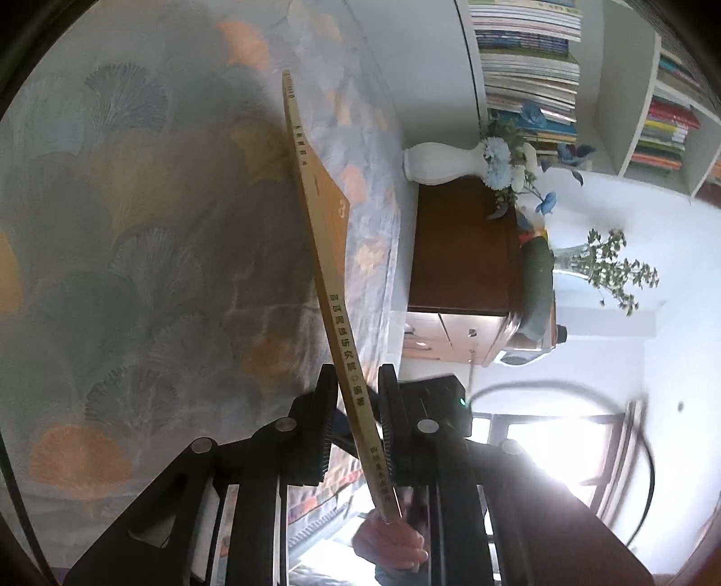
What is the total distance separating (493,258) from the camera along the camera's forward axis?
0.530m

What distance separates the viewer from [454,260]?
56.0 centimetres

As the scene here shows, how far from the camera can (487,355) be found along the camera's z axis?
103.7 centimetres

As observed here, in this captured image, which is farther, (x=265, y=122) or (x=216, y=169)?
(x=265, y=122)

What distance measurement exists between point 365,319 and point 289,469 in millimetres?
272

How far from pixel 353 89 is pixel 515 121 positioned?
38.1 centimetres

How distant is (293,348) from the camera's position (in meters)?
0.205

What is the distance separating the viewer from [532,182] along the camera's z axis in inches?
18.45

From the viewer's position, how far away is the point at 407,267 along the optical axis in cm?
53.9

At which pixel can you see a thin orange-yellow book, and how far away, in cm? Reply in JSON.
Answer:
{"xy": [336, 289], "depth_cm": 9.9}

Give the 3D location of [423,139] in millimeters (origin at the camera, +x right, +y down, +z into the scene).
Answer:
(149, -363, 540)

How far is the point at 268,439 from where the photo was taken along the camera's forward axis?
69 millimetres

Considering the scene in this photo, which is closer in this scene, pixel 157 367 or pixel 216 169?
pixel 157 367

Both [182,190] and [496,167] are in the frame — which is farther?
[496,167]

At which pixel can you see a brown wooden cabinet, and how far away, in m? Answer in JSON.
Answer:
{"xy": [460, 253], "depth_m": 0.560}

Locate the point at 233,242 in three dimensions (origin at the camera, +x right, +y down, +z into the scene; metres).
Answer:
(-0.071, -0.034, 0.147)

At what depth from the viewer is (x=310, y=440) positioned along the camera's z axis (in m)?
0.074

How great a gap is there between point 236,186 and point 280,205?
4.2 cm

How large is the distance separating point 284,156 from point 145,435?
19.6 cm
